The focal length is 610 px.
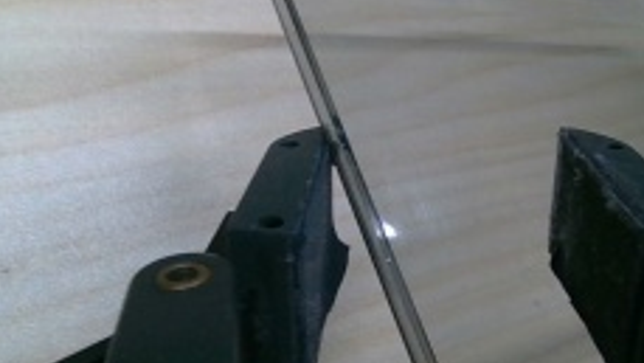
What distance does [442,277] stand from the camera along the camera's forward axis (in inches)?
5.66

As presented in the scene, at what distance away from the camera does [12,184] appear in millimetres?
114

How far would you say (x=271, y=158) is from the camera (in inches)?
3.92

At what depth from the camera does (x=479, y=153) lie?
0.549ft

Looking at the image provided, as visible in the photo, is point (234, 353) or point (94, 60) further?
point (94, 60)

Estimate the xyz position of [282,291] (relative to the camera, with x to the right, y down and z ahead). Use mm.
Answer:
(-5, 14, 78)

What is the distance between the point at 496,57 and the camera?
7.43 inches

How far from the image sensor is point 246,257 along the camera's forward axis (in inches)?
3.06

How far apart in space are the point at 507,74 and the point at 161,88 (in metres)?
0.107

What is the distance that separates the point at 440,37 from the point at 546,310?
0.085 meters

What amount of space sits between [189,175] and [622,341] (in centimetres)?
8.8

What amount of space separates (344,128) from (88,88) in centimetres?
5.6

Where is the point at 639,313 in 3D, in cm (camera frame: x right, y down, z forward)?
(3.9, 1.6, 7.0)

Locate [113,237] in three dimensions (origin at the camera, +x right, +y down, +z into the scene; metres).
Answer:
(-0.037, 0.010, 0.117)

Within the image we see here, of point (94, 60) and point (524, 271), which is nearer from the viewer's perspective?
point (94, 60)

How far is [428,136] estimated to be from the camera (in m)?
0.162

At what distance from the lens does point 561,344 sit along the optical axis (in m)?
0.149

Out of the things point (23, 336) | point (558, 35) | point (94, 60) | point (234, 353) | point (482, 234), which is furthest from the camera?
point (558, 35)

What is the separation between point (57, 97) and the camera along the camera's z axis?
12.5cm

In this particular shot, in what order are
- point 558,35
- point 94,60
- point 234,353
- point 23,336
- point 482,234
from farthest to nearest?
point 558,35 > point 482,234 > point 94,60 > point 23,336 > point 234,353

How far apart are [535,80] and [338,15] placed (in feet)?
0.230

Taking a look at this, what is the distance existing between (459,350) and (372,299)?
2.4cm

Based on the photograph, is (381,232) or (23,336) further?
(381,232)
